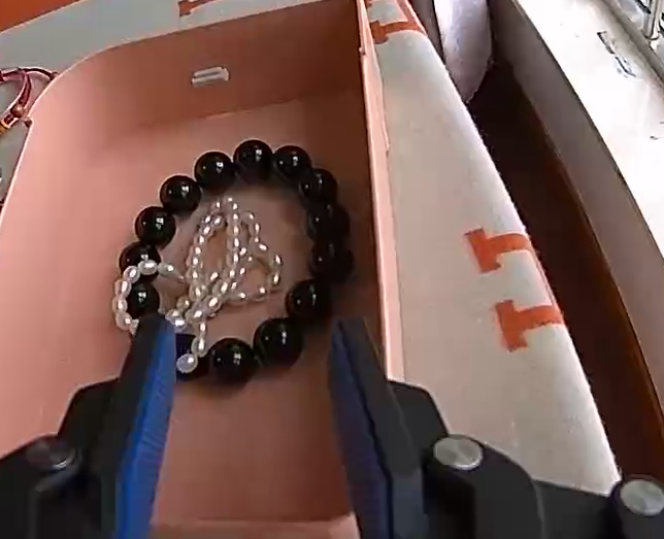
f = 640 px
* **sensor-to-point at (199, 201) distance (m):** 0.232
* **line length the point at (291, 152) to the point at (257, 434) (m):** 0.100
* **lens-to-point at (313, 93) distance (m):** 0.245
